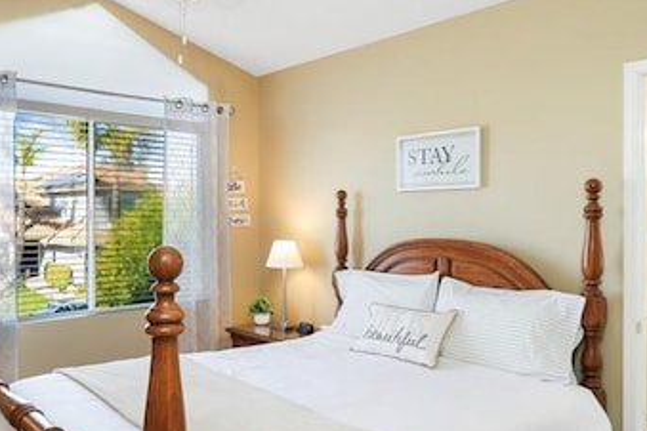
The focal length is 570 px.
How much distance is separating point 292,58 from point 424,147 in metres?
1.35

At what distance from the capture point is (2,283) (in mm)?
3154

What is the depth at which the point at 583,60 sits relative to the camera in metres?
2.97

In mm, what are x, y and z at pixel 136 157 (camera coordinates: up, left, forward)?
(421, 1368, 4042)

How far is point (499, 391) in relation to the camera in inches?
96.9

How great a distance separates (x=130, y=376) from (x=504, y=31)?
2624 mm

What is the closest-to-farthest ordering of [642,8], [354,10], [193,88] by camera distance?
1. [642,8]
2. [354,10]
3. [193,88]

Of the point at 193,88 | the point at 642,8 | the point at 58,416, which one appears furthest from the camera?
the point at 193,88

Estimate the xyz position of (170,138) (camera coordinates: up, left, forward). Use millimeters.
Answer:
(552, 1105, 4014)

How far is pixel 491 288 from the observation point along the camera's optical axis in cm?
311

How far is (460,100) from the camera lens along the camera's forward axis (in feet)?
11.2

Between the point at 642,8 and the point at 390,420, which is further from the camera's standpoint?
the point at 642,8

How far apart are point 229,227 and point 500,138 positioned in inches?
82.1

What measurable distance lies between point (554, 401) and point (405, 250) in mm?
1347

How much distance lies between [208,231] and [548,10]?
2554mm

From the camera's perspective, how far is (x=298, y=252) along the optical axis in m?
4.23

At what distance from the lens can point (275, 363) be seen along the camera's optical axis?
2.84m

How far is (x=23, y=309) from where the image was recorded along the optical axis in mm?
3452

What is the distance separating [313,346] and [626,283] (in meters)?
1.59

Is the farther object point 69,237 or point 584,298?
point 69,237

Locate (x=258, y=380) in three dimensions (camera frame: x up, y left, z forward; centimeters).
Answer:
(-74, 30, 253)

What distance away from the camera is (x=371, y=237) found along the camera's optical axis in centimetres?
390

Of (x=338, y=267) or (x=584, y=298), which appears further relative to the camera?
(x=338, y=267)
